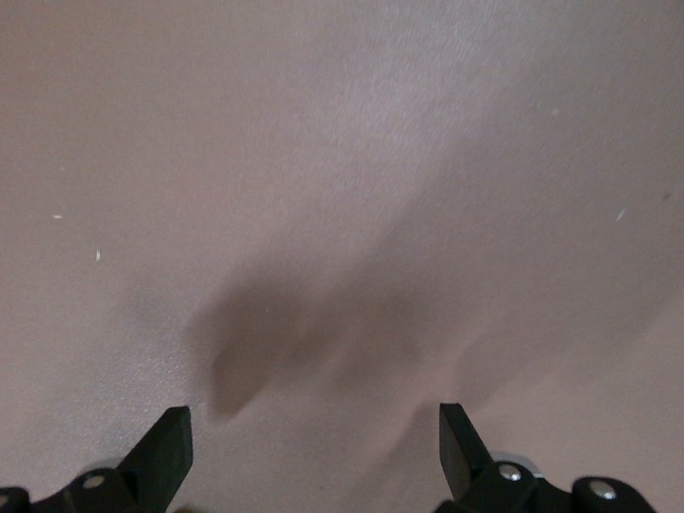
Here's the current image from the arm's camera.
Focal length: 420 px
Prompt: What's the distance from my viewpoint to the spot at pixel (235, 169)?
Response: approximately 15.4 cm

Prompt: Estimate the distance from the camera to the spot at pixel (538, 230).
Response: approximately 15.5 cm

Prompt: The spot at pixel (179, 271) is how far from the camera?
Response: approximately 15.7 cm

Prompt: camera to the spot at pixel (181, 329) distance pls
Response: approximately 15.8 cm

